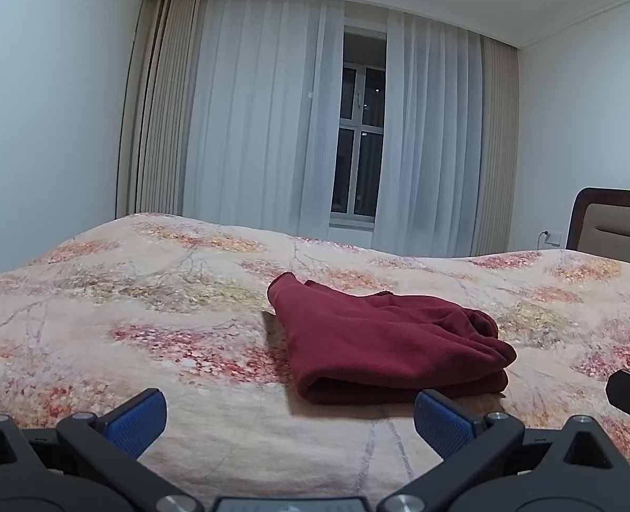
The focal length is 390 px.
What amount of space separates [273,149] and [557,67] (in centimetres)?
235.2

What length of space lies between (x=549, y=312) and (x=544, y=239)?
232.8cm

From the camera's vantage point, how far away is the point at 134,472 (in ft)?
0.207

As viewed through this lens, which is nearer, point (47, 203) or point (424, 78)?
point (47, 203)

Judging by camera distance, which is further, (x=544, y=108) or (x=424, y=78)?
(x=424, y=78)

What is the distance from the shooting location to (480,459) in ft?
0.234

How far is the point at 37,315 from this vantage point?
0.340 m

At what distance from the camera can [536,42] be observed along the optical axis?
255.1 centimetres

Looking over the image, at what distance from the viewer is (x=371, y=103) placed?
11.958 ft

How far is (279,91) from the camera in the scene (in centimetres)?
281.9

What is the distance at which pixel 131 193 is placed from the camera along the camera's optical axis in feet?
9.040

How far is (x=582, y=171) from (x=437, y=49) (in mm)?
1573

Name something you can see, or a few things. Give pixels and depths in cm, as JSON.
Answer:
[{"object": "floral bedspread", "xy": [130, 312], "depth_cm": 39.0}, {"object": "dark red garment", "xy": [387, 349], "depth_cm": 30.6}]

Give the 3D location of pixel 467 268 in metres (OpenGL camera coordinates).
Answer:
(0.419, -0.028, -1.010)

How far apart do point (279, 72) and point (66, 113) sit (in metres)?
1.618

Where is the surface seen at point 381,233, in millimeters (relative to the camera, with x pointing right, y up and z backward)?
(521, 183, -3040)

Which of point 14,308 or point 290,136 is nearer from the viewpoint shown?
point 14,308

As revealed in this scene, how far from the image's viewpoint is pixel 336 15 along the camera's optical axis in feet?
9.047
